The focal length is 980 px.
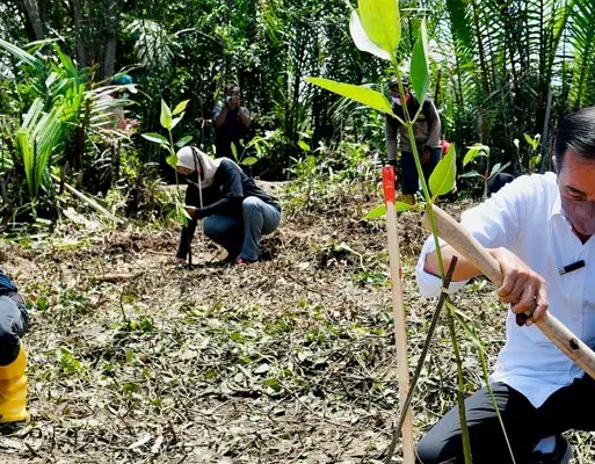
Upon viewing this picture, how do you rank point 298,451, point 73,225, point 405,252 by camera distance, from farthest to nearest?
point 73,225 → point 405,252 → point 298,451

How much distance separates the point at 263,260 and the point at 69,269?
4.23 ft

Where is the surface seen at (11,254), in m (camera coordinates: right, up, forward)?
(-1.92, -0.15, 6.61)

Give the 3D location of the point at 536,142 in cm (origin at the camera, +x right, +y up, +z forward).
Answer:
(226, 85, 932)

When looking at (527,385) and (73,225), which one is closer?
(527,385)

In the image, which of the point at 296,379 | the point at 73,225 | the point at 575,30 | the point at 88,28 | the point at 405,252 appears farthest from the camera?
the point at 88,28

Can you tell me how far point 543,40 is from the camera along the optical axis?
9469mm

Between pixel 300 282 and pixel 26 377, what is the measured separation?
2309mm

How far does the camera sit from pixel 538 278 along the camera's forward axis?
2065mm

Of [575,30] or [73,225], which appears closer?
[73,225]

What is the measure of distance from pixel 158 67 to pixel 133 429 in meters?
8.55

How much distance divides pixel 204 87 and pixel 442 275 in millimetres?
10892

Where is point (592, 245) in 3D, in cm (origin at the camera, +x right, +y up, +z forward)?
(74, -3, 246)

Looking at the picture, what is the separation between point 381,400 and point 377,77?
8.91 m

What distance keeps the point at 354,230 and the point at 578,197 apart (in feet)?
17.0

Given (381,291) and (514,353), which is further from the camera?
(381,291)

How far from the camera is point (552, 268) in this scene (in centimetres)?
249

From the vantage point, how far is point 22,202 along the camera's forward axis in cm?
767

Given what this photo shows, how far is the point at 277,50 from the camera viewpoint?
1232cm

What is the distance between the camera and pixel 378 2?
1.92m

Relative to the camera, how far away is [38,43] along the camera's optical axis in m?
8.27

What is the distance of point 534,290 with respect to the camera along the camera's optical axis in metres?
2.05

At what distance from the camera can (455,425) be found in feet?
8.39
